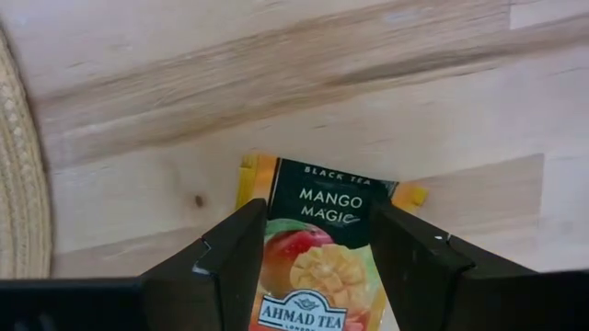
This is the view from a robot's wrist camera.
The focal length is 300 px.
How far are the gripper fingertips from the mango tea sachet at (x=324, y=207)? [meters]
0.008 meters
